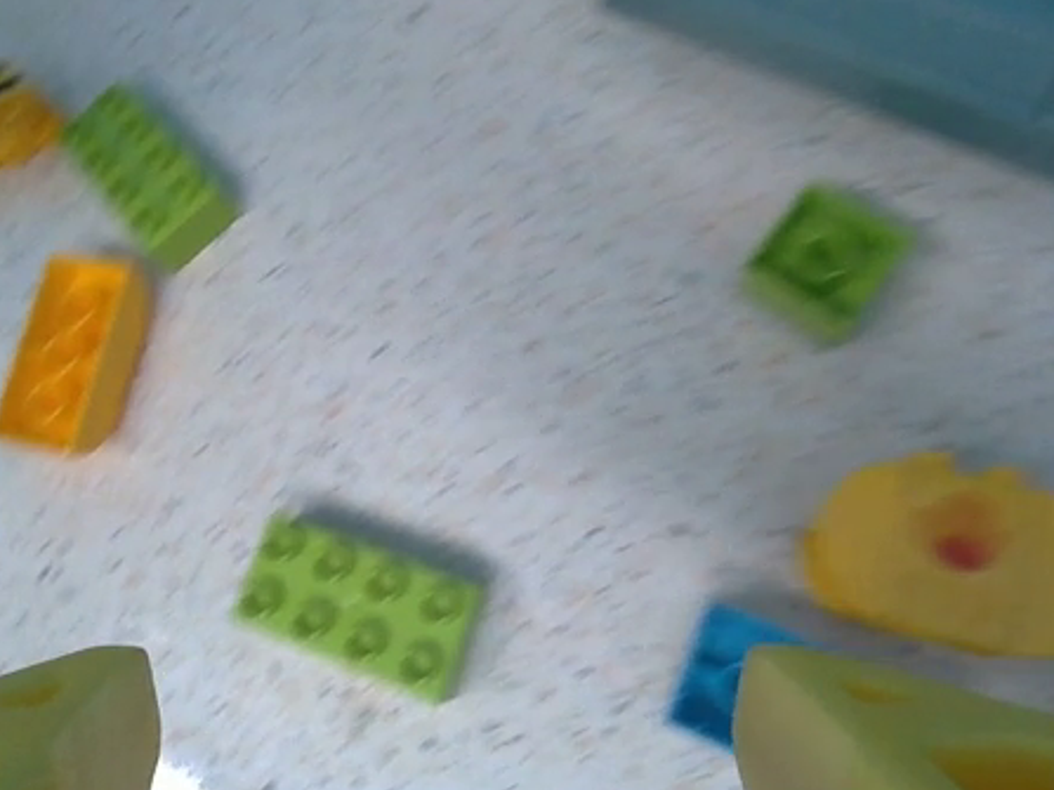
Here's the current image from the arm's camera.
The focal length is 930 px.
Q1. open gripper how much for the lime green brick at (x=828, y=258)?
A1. The lime green brick at (x=828, y=258): about 3.2 centimetres.

